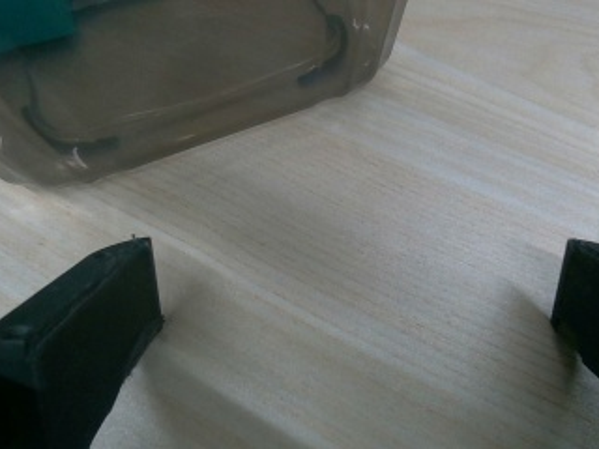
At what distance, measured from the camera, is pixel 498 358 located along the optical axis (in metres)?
0.092

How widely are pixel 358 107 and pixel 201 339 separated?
3.24 inches

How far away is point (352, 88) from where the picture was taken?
0.430 ft

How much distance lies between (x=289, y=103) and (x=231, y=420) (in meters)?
0.090

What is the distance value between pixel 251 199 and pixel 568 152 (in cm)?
9.4

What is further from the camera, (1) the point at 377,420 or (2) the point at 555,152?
(2) the point at 555,152

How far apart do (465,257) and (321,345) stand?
0.043 m

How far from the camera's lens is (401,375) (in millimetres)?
92

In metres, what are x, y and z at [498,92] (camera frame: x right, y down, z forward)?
(0.064, -0.043, 0.128)

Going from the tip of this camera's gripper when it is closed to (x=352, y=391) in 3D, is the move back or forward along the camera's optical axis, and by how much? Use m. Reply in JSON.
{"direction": "back", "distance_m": 0.021}

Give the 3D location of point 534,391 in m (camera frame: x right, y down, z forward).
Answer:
(0.053, 0.038, 0.088)

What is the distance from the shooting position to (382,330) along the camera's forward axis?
3.80 inches

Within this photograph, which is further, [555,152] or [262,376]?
[555,152]

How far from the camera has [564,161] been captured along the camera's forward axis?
0.115 metres

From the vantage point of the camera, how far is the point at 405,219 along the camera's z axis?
0.358 ft

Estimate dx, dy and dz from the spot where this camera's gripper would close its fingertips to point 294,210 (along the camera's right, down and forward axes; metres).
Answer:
(-0.016, -0.010, 0.001)

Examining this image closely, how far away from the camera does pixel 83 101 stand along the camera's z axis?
13.2 centimetres

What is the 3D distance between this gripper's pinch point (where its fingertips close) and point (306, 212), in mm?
16

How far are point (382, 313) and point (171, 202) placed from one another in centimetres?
6.5

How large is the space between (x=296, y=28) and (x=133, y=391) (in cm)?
12.2

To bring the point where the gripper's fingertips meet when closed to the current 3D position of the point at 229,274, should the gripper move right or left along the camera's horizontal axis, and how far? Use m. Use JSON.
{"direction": "left", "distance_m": 0.032}

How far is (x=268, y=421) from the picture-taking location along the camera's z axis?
8.9 cm

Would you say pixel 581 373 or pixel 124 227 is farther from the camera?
pixel 124 227

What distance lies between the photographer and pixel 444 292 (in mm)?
100

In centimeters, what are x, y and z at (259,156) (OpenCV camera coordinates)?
(-1.2, -2.0, 12.1)
